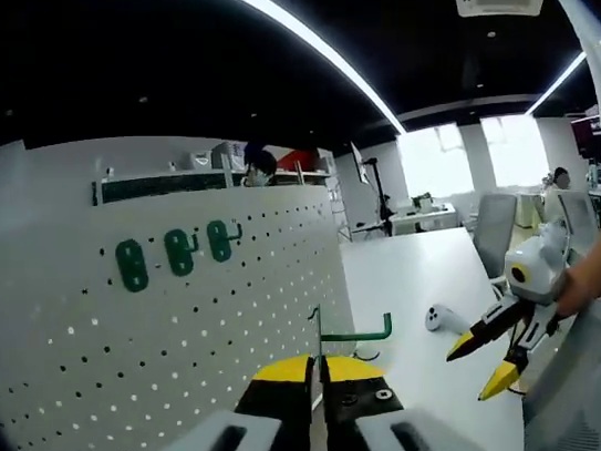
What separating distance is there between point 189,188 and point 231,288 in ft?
9.875

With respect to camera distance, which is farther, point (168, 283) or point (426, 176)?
point (426, 176)

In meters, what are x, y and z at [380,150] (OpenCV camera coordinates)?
(1.972, -1.929, 5.461)

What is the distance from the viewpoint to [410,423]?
0.042m

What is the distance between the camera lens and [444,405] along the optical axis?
0.230 meters

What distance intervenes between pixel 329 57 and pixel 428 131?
411.7cm

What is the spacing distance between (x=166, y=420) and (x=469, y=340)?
359mm

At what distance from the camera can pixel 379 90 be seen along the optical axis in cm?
341.4

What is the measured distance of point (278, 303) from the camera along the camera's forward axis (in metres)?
0.304

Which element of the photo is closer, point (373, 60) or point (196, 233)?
point (196, 233)

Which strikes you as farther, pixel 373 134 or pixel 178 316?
pixel 373 134

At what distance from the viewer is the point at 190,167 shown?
246.1 centimetres

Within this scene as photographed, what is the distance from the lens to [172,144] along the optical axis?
266.1 cm

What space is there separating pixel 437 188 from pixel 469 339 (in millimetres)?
5664

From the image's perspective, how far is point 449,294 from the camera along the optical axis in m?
0.602

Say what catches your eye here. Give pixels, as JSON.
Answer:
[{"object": "green hook", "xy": [353, 337]}]

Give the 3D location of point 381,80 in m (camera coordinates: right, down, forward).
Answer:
(1.254, -2.384, 3.109)

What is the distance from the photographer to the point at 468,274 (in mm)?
693
